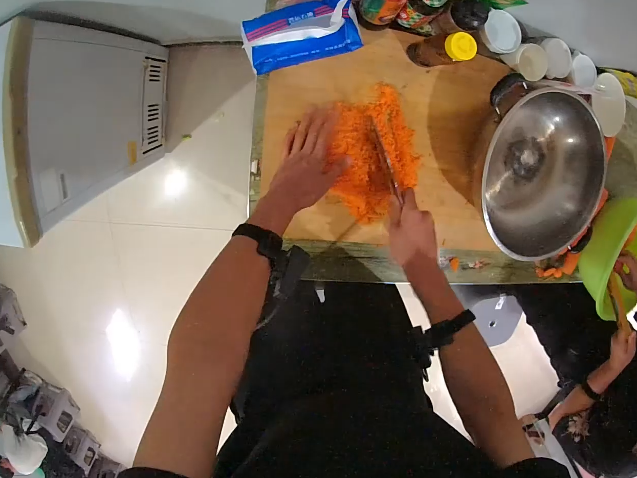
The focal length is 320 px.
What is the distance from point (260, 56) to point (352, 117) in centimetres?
18.8

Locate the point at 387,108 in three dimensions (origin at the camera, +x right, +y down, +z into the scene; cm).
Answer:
(11.4, -22.1, 48.9)

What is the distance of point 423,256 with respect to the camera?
1.535ft

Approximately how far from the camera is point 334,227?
1.947 feet

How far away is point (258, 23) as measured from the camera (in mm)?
382

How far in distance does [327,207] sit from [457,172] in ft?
0.875

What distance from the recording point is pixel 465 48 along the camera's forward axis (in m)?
0.323

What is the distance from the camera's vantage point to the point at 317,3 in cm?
36.6

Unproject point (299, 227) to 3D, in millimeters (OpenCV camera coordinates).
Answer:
(-35, -22, 599)

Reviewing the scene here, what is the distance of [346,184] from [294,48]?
0.790 ft

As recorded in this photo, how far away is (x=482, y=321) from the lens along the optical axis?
3.796ft

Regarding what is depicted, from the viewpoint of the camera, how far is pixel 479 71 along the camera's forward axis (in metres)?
0.468

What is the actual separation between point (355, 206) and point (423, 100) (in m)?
0.232

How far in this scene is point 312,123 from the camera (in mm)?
500

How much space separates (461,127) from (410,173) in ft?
0.464

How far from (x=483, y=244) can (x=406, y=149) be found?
31.4 cm

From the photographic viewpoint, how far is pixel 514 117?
1.679ft

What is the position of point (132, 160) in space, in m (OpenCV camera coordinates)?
(-0.664, -0.276, 0.954)
